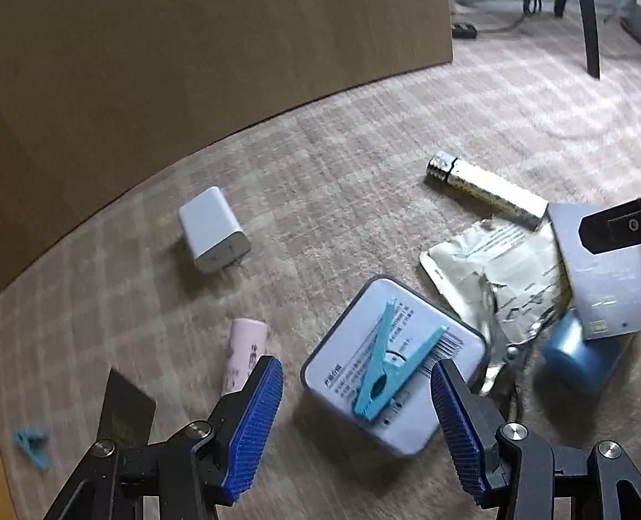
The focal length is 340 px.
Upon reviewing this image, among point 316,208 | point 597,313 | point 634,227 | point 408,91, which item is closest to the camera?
point 634,227

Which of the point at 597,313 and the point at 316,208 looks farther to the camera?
the point at 316,208

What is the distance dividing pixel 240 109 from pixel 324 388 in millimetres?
217

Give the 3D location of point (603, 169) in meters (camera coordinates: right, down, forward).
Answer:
(0.214, -0.074, 0.187)

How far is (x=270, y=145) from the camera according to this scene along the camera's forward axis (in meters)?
0.249

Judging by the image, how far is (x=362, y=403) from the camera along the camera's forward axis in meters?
0.128

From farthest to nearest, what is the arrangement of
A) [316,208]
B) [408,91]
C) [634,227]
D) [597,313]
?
[408,91], [316,208], [597,313], [634,227]

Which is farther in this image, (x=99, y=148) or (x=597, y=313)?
(x=99, y=148)

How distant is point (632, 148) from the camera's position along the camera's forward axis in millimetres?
189

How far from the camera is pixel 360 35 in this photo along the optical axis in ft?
0.742

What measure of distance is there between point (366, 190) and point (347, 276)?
2.36 inches

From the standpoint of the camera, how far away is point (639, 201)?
3.66 inches

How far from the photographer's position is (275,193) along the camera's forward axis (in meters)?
0.227

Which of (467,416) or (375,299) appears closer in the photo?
(467,416)

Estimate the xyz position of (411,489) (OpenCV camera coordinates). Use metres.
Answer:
(0.042, 0.114, 0.136)

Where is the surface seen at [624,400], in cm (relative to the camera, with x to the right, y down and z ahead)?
(17.1, 8.0, 12.3)

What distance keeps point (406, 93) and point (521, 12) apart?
0.277 metres

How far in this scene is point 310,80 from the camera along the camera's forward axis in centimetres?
24.8

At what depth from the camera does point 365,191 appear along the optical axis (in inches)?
8.42

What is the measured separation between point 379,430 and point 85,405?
211 mm

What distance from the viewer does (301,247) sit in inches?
8.08

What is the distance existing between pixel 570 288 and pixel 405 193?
117mm

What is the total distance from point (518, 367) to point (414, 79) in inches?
9.48
